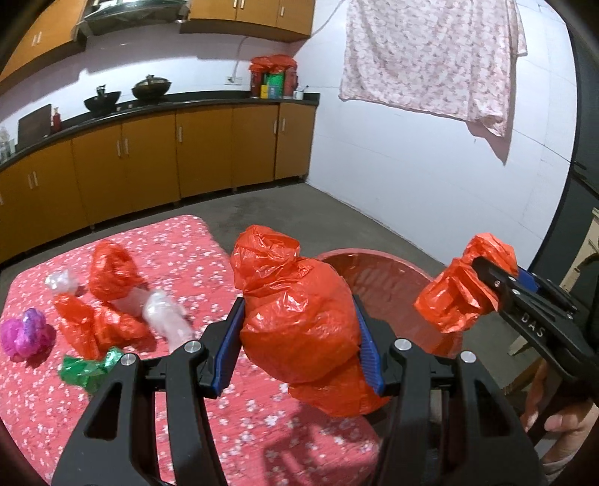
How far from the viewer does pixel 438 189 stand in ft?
3.756

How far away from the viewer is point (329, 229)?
146.5 centimetres

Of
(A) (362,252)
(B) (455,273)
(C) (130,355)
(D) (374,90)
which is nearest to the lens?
(C) (130,355)

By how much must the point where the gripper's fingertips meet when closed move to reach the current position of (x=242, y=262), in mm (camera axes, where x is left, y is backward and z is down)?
(27, 23, -25)

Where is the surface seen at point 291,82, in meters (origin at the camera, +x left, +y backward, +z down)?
(0.069, -1.743, -1.462)

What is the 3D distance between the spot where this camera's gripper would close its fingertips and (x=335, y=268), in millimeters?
288

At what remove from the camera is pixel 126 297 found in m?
0.219

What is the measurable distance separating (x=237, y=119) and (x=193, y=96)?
61.7cm

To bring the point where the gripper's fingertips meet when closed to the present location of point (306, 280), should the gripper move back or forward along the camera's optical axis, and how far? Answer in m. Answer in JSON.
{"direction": "back", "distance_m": 0.027}

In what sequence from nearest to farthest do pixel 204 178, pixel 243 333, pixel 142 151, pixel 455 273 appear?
1. pixel 243 333
2. pixel 455 273
3. pixel 142 151
4. pixel 204 178

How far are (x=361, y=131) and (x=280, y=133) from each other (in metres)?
0.635

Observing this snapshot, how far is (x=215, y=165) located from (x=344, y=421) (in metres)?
1.677

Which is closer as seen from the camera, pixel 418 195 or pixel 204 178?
pixel 418 195

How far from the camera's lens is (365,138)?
1464mm

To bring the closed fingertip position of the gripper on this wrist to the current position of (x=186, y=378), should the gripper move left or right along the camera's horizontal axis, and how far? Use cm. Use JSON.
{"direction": "left", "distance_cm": 3.4}

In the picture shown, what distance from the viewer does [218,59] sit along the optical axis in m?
1.470

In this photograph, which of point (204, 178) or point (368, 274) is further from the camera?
point (204, 178)

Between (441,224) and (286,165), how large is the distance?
131.0cm

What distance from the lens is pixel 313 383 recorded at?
95 mm

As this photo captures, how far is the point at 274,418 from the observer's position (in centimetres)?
16.9

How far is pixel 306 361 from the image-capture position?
88 mm

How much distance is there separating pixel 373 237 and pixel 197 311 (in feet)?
4.337

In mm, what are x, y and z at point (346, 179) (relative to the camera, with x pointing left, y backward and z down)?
(-368, -1722, -493)

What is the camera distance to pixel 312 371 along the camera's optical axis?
0.290ft

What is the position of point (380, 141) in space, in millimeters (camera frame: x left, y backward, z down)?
(-544, -1370, -674)

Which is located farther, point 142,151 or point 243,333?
point 142,151

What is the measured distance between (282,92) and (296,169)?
74.1 cm
